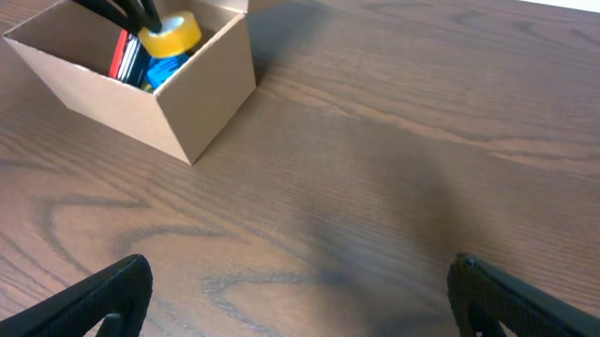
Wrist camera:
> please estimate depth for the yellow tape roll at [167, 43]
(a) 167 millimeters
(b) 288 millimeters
b
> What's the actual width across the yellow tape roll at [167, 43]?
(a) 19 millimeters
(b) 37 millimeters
b
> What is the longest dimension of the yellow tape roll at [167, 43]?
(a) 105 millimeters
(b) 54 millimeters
b
